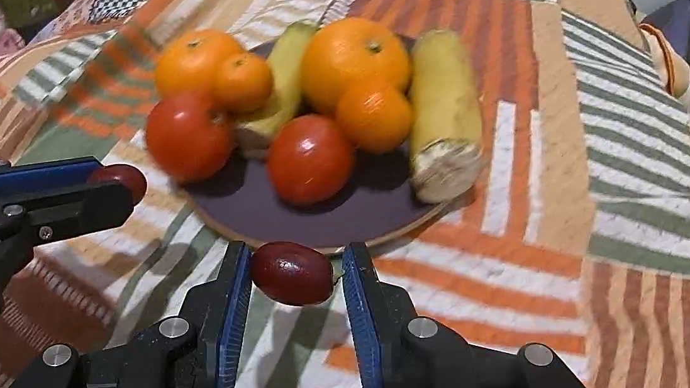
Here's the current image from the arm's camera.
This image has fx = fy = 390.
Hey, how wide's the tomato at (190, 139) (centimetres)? 4.2
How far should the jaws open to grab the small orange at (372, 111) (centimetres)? 3.7
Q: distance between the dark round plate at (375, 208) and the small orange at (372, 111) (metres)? 0.049
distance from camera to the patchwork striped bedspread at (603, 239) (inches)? 6.1
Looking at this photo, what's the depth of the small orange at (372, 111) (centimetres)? 17.7
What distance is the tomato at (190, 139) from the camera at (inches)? 7.5
